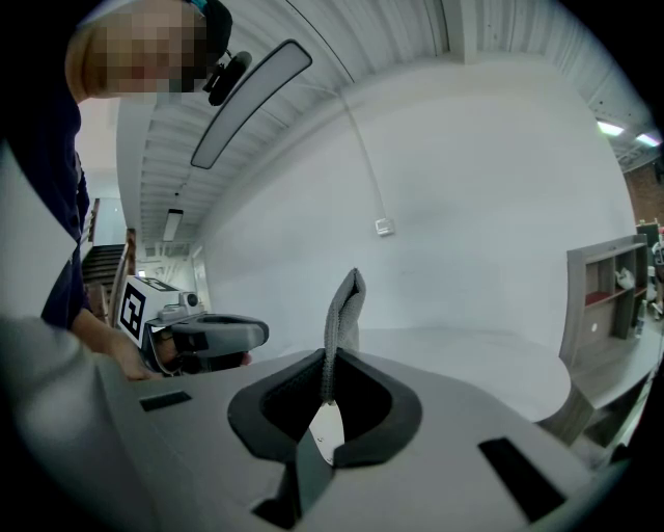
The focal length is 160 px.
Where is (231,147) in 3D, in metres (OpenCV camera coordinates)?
(-1.054, -1.310, 1.249)

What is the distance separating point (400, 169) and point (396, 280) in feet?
2.016

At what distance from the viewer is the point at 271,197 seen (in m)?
1.301

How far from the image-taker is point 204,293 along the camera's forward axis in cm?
262.2

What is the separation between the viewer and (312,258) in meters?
1.104

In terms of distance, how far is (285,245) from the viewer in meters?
1.239

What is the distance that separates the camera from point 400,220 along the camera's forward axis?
77.5 cm

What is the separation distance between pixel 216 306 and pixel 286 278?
1.956 m

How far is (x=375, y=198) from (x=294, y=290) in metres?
0.885

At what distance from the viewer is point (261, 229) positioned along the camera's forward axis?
1398 mm

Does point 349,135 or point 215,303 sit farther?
point 215,303

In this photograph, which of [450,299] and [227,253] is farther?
[227,253]

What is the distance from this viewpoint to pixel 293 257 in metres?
1.205

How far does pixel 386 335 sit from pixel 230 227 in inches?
80.98

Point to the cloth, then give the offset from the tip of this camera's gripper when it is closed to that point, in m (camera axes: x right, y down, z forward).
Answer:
(342, 313), offset (0.016, -0.021, 0.008)

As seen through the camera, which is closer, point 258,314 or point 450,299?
point 450,299

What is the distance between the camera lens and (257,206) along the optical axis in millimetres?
1417

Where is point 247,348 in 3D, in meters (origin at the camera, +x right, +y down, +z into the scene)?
(-0.091, 0.086, 0.149)
